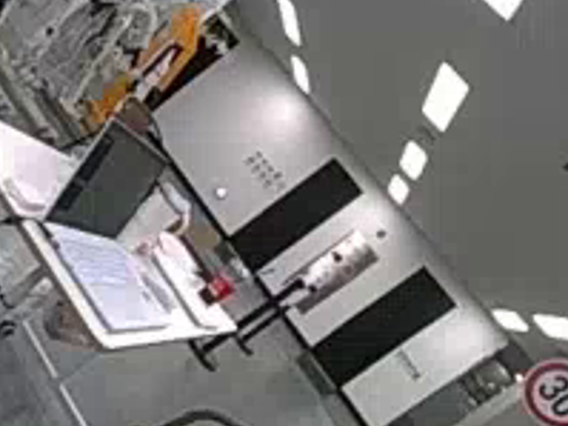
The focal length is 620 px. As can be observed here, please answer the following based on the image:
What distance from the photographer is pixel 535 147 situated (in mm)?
4535

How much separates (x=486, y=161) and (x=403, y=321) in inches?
169.94

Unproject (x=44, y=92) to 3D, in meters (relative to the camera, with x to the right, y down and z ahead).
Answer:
(-2.099, -1.057, 5.160)

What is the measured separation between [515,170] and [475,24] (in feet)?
4.805

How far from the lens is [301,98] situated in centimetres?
886.3

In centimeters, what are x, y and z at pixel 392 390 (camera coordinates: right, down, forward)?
(149.2, 253.5, 931.8)

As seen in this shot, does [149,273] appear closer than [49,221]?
No

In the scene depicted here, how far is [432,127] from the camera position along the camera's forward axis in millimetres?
6021

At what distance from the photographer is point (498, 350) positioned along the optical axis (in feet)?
30.771

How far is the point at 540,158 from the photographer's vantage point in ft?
15.086

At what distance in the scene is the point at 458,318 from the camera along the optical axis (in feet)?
30.757

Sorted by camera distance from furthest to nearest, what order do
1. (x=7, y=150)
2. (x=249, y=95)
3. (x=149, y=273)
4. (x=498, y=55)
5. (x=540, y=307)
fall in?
(x=249, y=95)
(x=540, y=307)
(x=498, y=55)
(x=149, y=273)
(x=7, y=150)

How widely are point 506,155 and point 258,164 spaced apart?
4.292 meters

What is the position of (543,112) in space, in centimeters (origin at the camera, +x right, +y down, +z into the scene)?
(154.4, -61.1, 410.1)

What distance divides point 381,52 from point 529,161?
170.1cm

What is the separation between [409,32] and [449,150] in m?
1.458

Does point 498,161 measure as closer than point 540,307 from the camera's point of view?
Yes

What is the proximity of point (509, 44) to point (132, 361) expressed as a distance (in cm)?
283.0

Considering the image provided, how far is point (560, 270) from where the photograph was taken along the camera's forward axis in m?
5.815

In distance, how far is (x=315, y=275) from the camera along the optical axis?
907.9 cm

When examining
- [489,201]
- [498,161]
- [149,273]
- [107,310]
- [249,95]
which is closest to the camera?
[107,310]

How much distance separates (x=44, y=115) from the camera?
4.672 meters

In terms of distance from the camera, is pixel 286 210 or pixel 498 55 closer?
pixel 498 55
